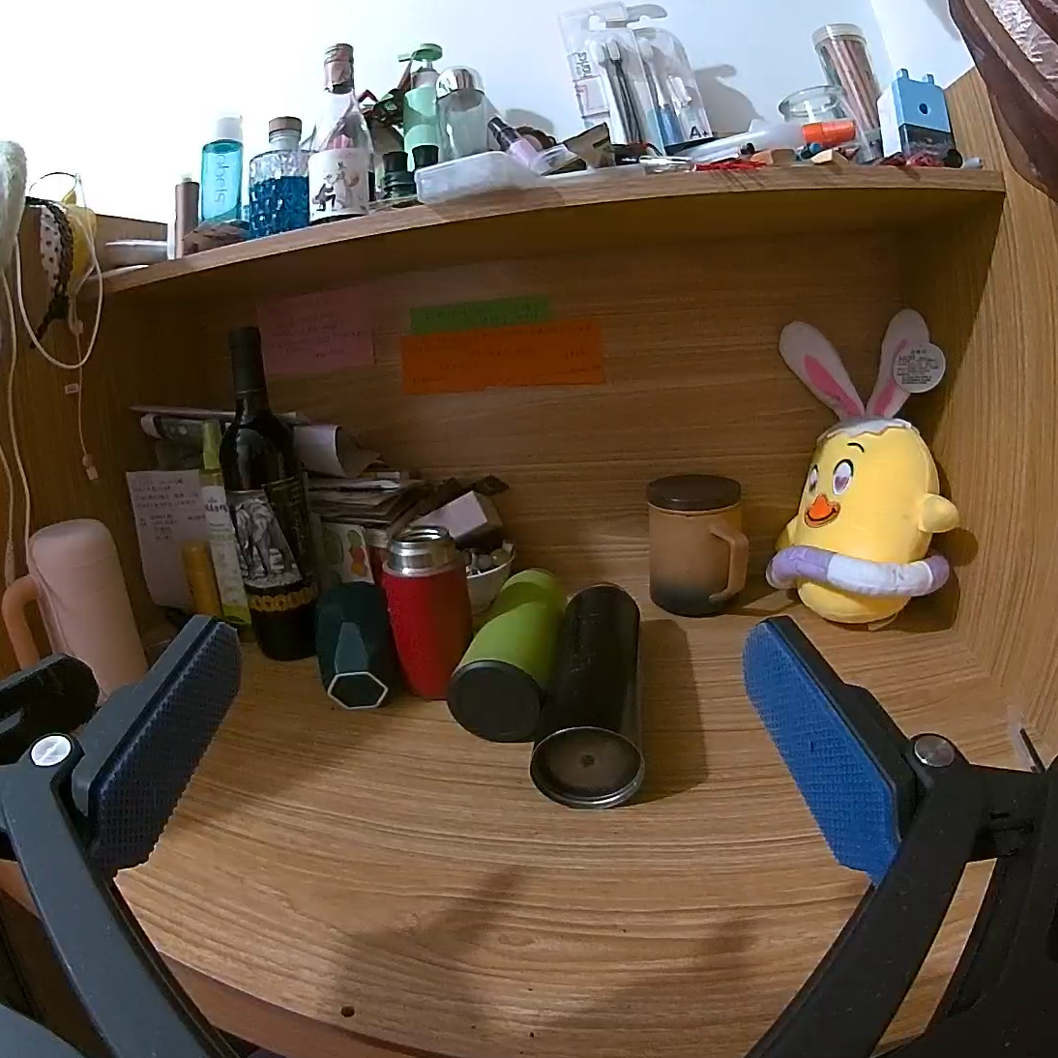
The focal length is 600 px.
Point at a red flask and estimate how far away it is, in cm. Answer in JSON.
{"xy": [423, 579], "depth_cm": 41.0}
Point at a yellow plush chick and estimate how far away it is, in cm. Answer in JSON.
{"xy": [874, 505], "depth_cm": 39.9}
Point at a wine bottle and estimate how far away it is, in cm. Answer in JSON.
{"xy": [261, 474], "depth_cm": 47.1}
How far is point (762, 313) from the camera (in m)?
0.53
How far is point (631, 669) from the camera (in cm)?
36.2
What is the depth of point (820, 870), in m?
0.21
